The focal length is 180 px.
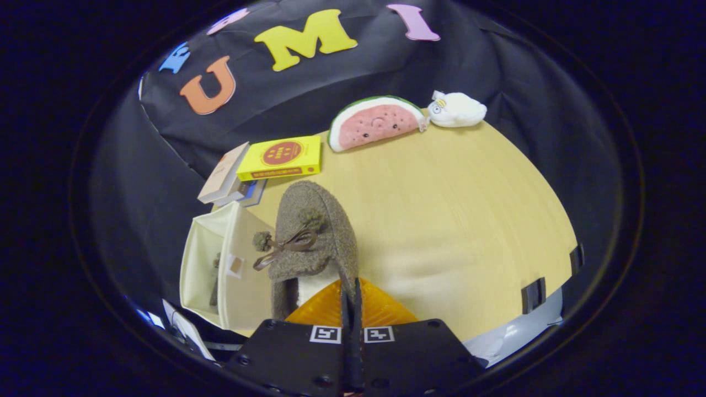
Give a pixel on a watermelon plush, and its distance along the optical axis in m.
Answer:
(378,123), 0.439 m

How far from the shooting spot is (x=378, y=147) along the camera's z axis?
1.629 ft

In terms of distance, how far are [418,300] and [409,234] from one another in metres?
0.141

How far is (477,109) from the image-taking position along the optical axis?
362mm

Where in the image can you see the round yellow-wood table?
(457, 221)

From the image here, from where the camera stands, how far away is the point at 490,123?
685 millimetres

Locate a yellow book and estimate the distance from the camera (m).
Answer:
(282, 157), 0.485 m

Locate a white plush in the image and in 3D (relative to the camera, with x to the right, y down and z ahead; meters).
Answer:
[457, 108], at (0.287, -0.308, 0.383)

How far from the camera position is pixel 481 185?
0.335 metres

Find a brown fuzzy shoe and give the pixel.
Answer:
[315,231]

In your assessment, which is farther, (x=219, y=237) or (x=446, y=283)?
(x=219, y=237)

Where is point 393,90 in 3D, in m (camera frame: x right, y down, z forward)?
(0.151, -0.544, 0.604)

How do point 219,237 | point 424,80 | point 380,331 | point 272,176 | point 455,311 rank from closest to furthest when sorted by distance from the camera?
1. point 380,331
2. point 455,311
3. point 219,237
4. point 272,176
5. point 424,80

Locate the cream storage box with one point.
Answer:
(209, 265)

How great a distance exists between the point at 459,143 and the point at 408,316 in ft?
1.723

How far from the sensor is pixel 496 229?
0.265m

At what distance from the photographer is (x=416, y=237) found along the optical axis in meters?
0.306

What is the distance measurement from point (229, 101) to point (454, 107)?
916 millimetres

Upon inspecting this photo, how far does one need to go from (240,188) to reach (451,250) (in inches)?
23.63

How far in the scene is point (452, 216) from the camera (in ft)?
1.018

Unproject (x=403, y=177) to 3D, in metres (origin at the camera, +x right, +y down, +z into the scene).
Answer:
(0.106, -0.064, 0.404)

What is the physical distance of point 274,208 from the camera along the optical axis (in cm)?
44.6
